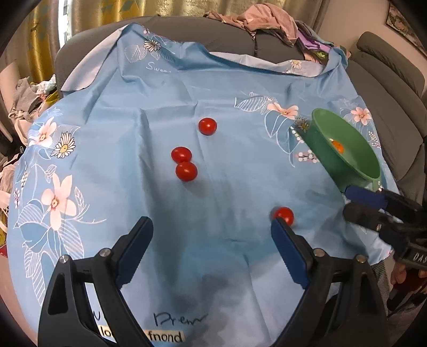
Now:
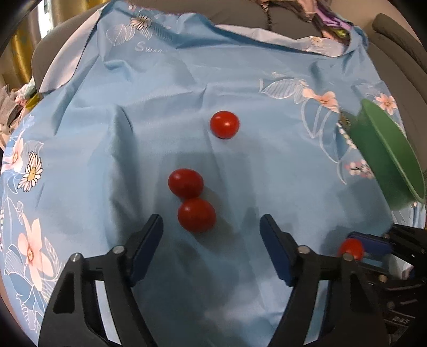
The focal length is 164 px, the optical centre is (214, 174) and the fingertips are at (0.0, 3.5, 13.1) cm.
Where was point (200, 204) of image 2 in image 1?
[189, 165]
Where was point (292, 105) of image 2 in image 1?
[259, 115]
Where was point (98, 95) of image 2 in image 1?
[119, 100]
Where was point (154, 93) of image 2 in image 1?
[163, 104]
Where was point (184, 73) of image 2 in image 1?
[183, 91]
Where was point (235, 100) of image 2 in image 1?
[217, 112]
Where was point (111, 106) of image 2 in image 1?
[136, 108]
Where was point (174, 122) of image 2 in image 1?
[176, 123]
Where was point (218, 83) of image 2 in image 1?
[206, 100]
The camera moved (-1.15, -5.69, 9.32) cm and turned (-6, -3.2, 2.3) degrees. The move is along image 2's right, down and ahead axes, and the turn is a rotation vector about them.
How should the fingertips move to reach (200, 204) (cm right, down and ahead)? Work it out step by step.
Same point in image 1: (189, 165)
Lens distortion: small
Corrected for the turn = (189, 165) rotated by (6, 3.2, -2.3) degrees = (197, 149)
Shift in y = 149 − 204 = -55 px
Pixels from centre = 149 − 174 = -25 px
Depth = (focal length × move down − pixels from centre × move ahead) / shift = (164 × (-5.69) − (-25) × 9.32) / (-55) = (-933.16 − (-233)) / (-55) = -700.16 / (-55) = 12.7 cm
Right of the camera = (x − centre x) × depth / focal length = (200 − 214) × 12.7 / 164 = -1.1 cm
Down from the camera = (y − centre y) × depth / focal length = (204 − 174) × 12.7 / 164 = 2.3 cm
From the fingertips = (right, down, depth) − fingertips = (-1.1, 2.3, 12.7) − (0.0, 3.5, 13.1) = (-1.1, -1.2, -0.4) cm
Is that point where the fingertips would close? maybe
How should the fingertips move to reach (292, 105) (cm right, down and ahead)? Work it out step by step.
Same point in image 1: (259, 115)
Lens distortion: too large to triangulate
Estimated depth ≈ 21.1 cm
Right of the camera ≈ 11.9 cm
Down from the camera ≈ -10.4 cm
From the fingertips = (right, down, depth) − fingertips = (11.9, -10.4, 21.1) − (0.0, 3.5, 13.1) = (11.9, -13.9, 8.0) cm
Is that point where the fingertips would close? no
